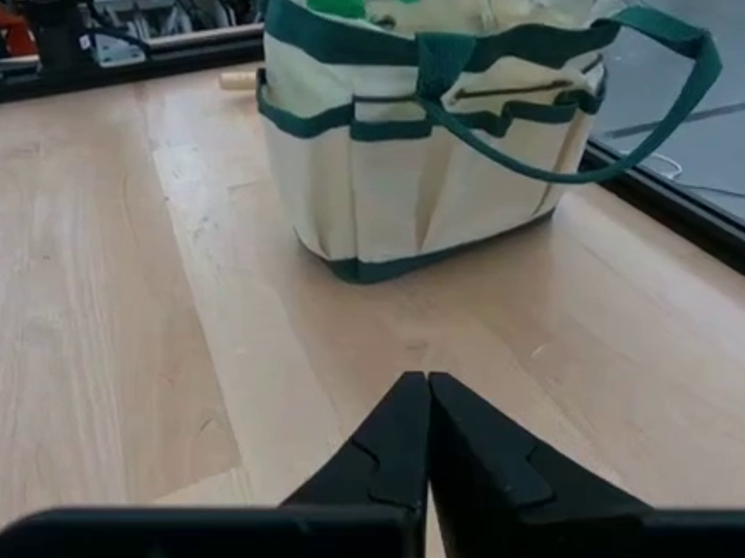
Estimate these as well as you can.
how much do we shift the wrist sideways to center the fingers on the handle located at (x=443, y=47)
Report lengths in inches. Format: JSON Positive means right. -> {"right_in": 0.8}
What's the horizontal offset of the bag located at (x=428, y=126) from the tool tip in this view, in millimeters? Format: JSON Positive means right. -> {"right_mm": 17}
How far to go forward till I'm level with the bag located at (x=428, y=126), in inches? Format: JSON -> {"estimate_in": 6.9}
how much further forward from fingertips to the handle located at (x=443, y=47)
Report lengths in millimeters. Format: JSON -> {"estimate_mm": 152}
